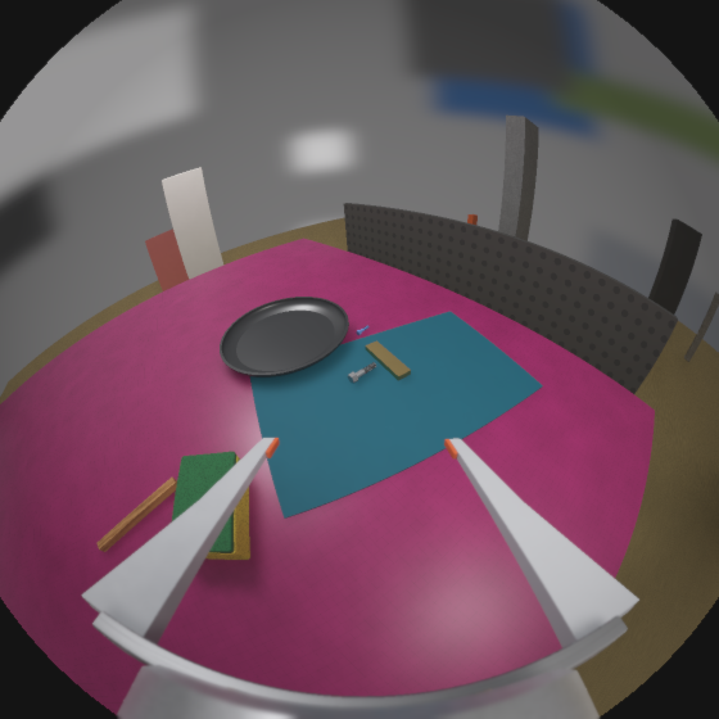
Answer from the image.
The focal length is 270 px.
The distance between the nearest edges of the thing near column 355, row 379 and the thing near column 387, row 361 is 0.4 inches.
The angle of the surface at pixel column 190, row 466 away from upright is 90 degrees.
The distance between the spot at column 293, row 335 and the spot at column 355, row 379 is 6.0 inches.
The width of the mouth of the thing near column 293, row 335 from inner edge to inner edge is 8.3 inches.
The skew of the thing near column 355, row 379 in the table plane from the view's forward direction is 54 degrees.
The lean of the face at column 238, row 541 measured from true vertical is 1 degree.
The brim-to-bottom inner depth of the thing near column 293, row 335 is 0.6 inches.
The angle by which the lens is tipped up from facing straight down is 49 degrees.
